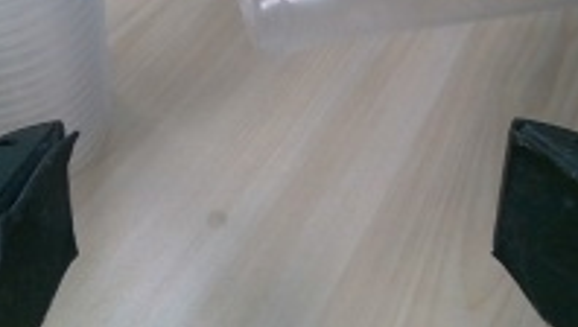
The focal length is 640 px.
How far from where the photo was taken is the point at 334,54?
0.858 ft

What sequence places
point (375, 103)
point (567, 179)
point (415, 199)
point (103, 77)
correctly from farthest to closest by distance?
point (375, 103)
point (415, 199)
point (103, 77)
point (567, 179)

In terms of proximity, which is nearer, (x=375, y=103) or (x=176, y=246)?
(x=176, y=246)

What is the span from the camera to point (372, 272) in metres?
0.205

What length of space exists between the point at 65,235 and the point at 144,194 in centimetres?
11.1

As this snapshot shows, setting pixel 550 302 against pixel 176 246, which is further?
pixel 176 246

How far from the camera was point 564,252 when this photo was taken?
0.090 meters

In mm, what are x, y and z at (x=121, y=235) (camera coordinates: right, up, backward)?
(-53, -22, -196)

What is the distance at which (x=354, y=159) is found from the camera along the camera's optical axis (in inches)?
9.09

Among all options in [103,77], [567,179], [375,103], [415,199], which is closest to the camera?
[567,179]

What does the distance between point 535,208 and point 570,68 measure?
0.210 m

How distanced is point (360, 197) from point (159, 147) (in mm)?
71

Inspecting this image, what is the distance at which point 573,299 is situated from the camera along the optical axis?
8.9 centimetres

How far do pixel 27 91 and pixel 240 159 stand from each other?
8.0 cm

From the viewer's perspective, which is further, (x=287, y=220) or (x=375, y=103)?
(x=375, y=103)

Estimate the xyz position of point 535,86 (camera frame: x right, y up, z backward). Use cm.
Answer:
(10.1, 3.2, -27.1)

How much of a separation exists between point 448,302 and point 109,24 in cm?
16.3

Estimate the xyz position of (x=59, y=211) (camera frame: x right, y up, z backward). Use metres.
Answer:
(-0.034, -0.007, -0.093)

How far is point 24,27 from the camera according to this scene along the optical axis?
0.493 ft

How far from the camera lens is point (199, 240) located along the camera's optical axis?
0.200m

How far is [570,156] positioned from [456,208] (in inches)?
5.43

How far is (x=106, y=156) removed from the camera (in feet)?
0.695

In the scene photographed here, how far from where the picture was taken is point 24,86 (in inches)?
6.45
